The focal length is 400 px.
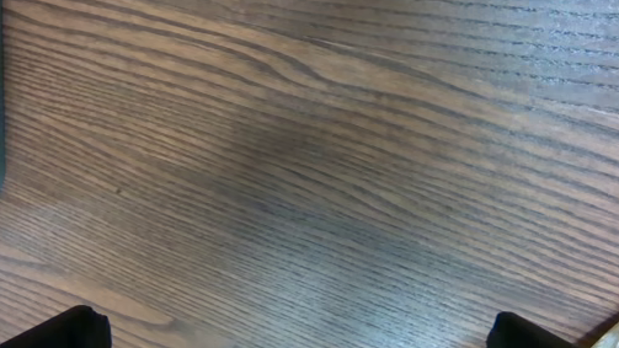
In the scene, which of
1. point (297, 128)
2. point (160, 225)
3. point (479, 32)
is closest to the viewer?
point (479, 32)

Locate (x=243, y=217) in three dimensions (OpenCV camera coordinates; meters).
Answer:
(-0.033, 0.021, 0.196)

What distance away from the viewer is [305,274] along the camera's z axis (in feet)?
0.639

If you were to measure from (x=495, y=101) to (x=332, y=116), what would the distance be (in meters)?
0.064

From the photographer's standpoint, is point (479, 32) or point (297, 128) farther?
point (297, 128)

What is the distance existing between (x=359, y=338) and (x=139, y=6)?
0.624 feet

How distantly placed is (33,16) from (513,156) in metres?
0.236

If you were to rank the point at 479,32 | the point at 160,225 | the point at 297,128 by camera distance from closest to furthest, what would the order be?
the point at 479,32 → the point at 297,128 → the point at 160,225

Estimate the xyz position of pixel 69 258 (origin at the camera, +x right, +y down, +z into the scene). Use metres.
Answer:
(-0.145, 0.051, 0.233)

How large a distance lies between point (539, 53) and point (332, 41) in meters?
0.077

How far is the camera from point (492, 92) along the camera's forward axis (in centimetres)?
15.6

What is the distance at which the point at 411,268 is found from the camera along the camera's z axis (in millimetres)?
180

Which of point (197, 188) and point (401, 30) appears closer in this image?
point (401, 30)

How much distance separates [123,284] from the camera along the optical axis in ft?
0.745

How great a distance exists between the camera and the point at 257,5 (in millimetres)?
170

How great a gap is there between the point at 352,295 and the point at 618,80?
13.5 centimetres

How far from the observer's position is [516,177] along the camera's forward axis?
161 millimetres

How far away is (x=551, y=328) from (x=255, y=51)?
175 mm

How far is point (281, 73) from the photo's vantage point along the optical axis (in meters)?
0.175

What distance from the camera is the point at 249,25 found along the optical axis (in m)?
0.173

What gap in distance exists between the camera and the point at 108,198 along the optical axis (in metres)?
0.214

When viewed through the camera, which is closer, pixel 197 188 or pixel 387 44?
pixel 387 44

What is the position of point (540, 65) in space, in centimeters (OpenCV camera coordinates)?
(8.5, -3.9, 15.0)
